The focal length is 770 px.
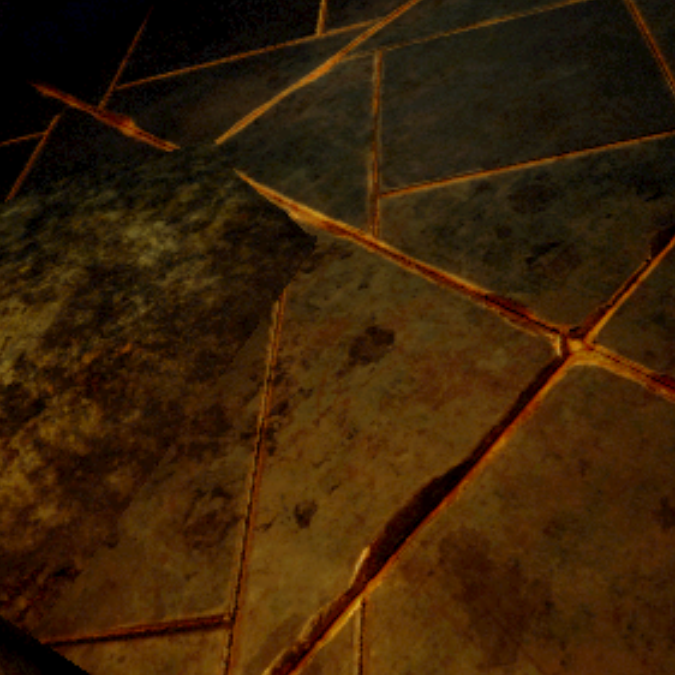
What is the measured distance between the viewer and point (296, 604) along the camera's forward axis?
2506mm

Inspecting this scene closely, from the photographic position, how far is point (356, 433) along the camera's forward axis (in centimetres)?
286

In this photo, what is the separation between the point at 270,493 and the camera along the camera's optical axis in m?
2.82

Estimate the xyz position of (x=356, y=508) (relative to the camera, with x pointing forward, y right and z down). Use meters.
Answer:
(2.65, 0.08, 0.56)

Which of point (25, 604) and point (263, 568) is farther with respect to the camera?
point (25, 604)

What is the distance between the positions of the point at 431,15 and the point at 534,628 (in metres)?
4.02

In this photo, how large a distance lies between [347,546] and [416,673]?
47 centimetres

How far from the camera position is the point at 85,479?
121 inches

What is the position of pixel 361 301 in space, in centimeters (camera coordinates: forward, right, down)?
(332, 12, -17)

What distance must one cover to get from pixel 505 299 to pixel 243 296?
1.19m

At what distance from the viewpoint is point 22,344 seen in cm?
358

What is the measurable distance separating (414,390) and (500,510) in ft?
2.00

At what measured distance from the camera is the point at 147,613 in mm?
2671

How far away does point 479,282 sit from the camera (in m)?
3.16

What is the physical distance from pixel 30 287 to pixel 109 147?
1.55 meters

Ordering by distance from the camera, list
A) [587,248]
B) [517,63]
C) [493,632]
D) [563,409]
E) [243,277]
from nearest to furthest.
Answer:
[493,632], [563,409], [587,248], [243,277], [517,63]

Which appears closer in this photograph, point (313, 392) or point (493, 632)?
point (493, 632)

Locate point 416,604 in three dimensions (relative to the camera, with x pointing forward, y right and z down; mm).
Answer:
(2364, 250, 788)

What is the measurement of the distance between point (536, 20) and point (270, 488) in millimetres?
3288

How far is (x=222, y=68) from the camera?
210 inches

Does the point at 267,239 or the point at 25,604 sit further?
the point at 267,239

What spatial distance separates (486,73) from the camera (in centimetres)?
422

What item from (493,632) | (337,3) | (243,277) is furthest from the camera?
(337,3)
